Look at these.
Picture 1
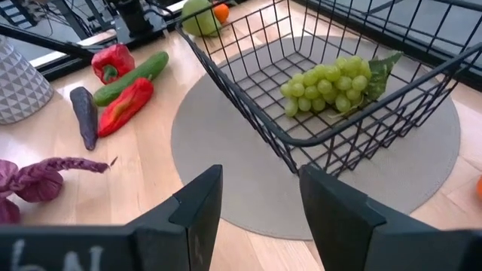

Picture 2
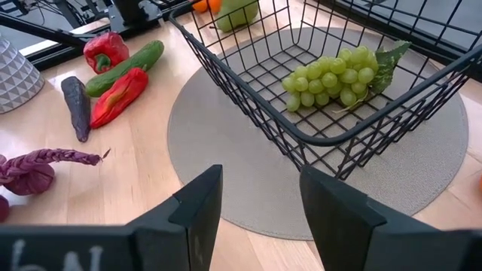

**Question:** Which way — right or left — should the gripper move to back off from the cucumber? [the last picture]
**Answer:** Right

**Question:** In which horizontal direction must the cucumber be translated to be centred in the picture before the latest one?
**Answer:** Right

